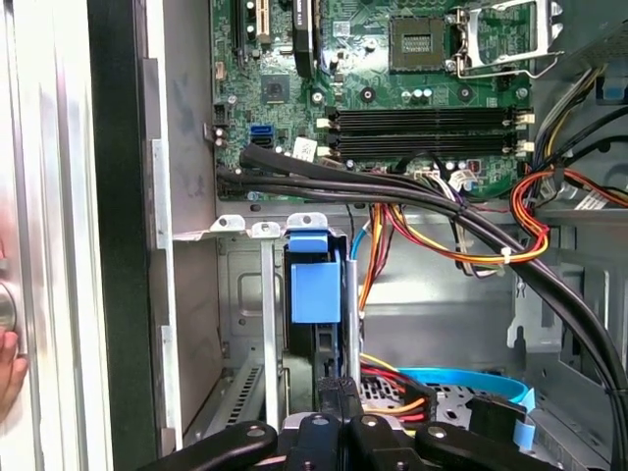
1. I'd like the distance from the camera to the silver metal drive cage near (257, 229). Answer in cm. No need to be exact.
17 cm
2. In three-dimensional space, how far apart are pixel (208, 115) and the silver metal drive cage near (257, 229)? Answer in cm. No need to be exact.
17 cm
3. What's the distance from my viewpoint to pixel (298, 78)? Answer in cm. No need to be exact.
30 cm
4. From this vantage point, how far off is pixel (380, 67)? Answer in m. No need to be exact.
0.30 m
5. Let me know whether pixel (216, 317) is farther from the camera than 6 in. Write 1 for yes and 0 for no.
1
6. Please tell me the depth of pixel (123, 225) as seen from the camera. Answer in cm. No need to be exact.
15 cm
